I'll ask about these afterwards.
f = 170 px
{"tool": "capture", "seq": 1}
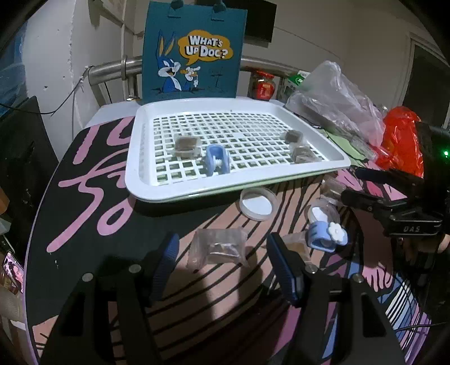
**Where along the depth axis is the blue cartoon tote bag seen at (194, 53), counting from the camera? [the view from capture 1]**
13.2 in

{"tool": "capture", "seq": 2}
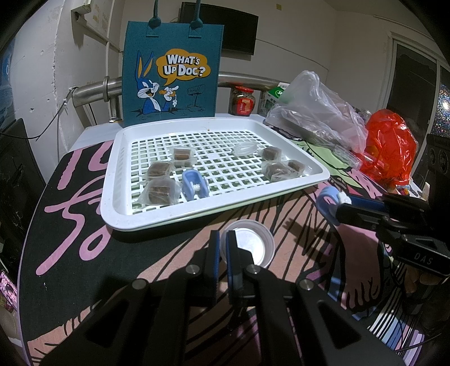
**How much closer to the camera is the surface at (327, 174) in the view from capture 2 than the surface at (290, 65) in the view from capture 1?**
48.7 in

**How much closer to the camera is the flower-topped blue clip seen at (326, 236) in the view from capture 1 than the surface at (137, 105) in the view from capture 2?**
9.0 in

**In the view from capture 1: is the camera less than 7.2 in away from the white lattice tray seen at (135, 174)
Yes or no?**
Yes

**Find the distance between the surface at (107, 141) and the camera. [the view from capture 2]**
11.8 in

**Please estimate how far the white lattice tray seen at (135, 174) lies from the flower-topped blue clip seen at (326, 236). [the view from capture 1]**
7.4 in

